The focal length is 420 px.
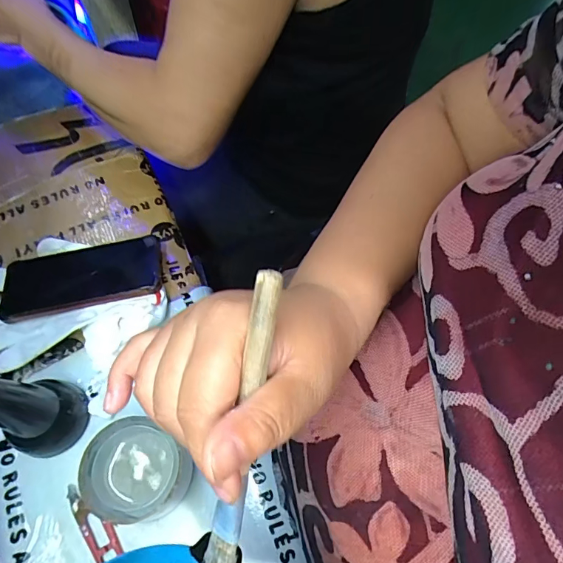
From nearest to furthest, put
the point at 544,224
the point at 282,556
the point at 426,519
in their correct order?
the point at 544,224 → the point at 426,519 → the point at 282,556

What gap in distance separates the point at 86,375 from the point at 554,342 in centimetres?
41.3

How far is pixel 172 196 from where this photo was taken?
68.4 cm

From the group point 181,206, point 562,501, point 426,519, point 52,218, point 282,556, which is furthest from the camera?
point 181,206

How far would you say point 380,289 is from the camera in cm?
23.6

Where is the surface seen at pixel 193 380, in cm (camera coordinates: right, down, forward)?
(-3.6, 4.0, 16.8)

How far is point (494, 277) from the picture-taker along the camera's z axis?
18.2 cm

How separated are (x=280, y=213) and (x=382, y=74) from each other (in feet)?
0.860

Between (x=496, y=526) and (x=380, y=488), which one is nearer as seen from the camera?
(x=496, y=526)

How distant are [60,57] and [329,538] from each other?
543 millimetres

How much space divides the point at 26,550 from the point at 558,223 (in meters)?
0.453

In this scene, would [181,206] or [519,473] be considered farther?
[181,206]

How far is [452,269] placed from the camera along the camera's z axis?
0.677 ft

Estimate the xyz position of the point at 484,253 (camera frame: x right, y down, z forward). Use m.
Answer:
(0.093, -0.013, 0.191)

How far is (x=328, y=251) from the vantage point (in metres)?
0.255

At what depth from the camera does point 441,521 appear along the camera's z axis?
0.214m

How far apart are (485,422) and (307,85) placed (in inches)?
21.39

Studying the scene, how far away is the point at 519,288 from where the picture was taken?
0.559 ft

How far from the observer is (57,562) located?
349mm

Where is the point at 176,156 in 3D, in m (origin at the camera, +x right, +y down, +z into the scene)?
(-0.121, -0.144, 0.487)

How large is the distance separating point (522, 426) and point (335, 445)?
13.2cm

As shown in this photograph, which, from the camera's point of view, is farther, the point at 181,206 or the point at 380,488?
the point at 181,206

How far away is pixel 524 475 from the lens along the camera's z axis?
0.492 ft
